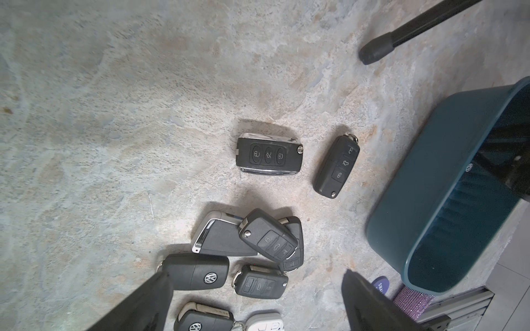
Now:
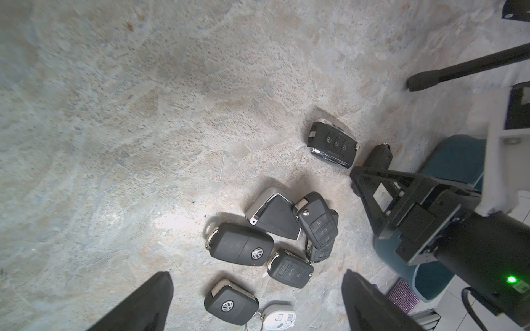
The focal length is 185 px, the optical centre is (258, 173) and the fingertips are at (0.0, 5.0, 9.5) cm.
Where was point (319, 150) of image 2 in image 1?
[247, 167]
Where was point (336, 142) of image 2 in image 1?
[267, 154]
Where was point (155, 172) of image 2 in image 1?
[84, 226]
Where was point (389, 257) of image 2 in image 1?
[384, 250]
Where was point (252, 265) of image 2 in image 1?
[210, 288]
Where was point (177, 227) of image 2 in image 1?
[125, 267]
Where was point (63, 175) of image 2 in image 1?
[2, 248]
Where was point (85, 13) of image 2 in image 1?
out of view
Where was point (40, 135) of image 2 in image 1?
out of view
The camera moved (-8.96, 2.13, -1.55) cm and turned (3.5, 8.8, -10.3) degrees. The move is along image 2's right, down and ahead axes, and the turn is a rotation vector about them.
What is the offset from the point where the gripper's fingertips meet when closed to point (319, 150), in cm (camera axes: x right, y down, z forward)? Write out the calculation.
Same point in image 1: (247, 167)
Lens distortion: small
Without the rotation = (247, 167) rotated by (-3.5, -8.8, 10.3) degrees = (218, 174)
Shift in x = 218 − 319 = -101 px
Pixels from centre = 218 − 258 = -40 px
Depth = (focal length × move right − pixels from centre × move ahead) ÷ shift = (185 × (-8.96) − (-40) × (-1.55)) ÷ (-101) = (-1657.6 − 62) ÷ (-101) = -1719.6 ÷ (-101) = 17.0 cm
Right of the camera = (x − centre x) × depth ÷ focal length = (319 − 258) × 17.0 ÷ 185 = 5.6 cm
Down from the camera = (y − centre y) × depth ÷ focal length = (150 − 173) × 17.0 ÷ 185 = -2.1 cm
From the fingertips = (right, down, depth) − fingertips = (5.6, -2.1, 17.0) − (0.0, 5.0, 9.5) = (5.6, -7.1, 7.5) cm
Between the fingers? no
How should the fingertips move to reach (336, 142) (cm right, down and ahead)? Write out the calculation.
Same point in image 1: (267, 154)
Lens distortion: small
Without the rotation = (267, 154) rotated by (-3.5, -8.8, 10.3) degrees = (241, 165)
Shift in x = 241 − 336 = -95 px
Pixels from centre = 241 − 258 = -17 px
Depth = (focal length × move right − pixels from centre × move ahead) ÷ shift = (185 × (-8.96) − (-17) × (-1.55)) ÷ (-95) = (-1657.6 − 26.35) ÷ (-95) = -1683.95 ÷ (-95) = 17.7 cm
Right of the camera ≈ 7.6 cm
Down from the camera ≈ -2.8 cm
From the fingertips = (right, down, depth) − fingertips = (7.6, -2.8, 17.7) − (0.0, 5.0, 9.5) = (7.6, -7.8, 8.2) cm
Between the fingers? no
